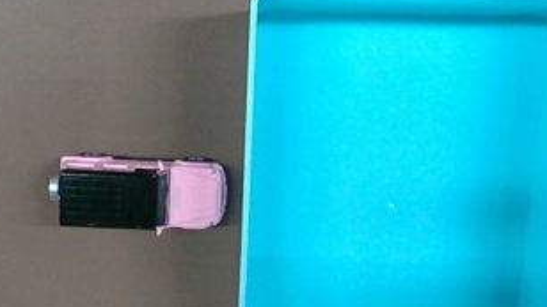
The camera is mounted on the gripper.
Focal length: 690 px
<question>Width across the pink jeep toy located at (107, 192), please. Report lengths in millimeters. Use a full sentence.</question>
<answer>Side to side, the width of the pink jeep toy located at (107, 192) is about 48 mm.</answer>
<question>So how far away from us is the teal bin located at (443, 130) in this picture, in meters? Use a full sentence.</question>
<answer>The distance between the lens and the teal bin located at (443, 130) is 0.483 m.</answer>
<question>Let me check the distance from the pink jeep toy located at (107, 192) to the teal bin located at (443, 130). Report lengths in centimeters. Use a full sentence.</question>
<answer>Measured in 3D, the distance from the pink jeep toy located at (107, 192) to the teal bin located at (443, 130) is 23.9 cm.</answer>
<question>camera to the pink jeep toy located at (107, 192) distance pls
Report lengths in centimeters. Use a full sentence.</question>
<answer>The range from the camera to the pink jeep toy located at (107, 192) is 47.4 cm.</answer>
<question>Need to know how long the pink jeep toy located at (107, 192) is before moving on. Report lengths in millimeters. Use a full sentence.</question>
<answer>Lengthwise, the pink jeep toy located at (107, 192) comes in at around 121 mm.</answer>
